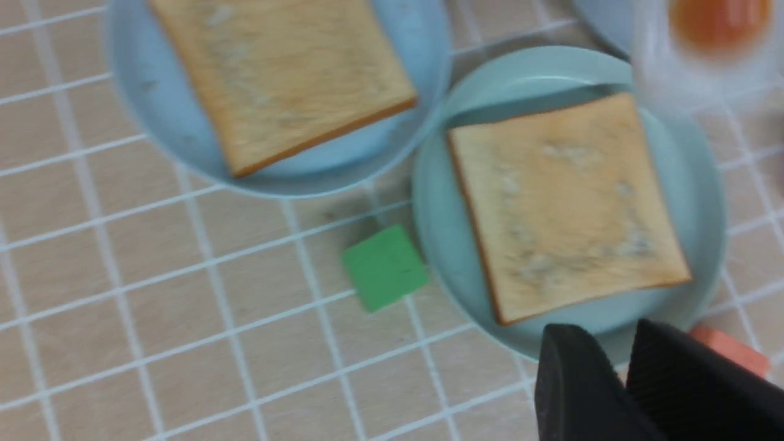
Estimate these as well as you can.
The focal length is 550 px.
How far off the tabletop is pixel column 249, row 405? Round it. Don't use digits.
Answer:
zero inches
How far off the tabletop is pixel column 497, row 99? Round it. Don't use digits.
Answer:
zero inches
